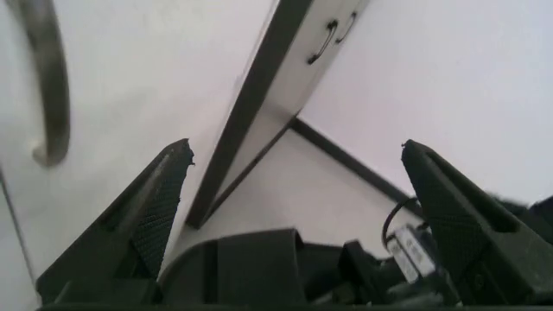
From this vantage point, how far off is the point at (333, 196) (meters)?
Around 1.082 meters
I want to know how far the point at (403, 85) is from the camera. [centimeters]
Around 99.4 centimeters
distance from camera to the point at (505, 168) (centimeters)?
Around 101.7 centimeters
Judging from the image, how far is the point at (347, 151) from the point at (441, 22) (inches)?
Around 22.1 inches
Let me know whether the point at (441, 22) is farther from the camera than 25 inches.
Yes
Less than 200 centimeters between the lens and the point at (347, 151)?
Yes
